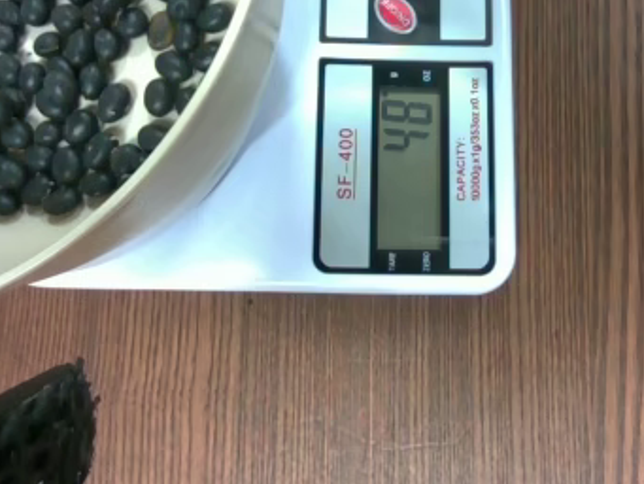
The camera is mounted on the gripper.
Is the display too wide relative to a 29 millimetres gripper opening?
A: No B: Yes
A
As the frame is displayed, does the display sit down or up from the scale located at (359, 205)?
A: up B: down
A
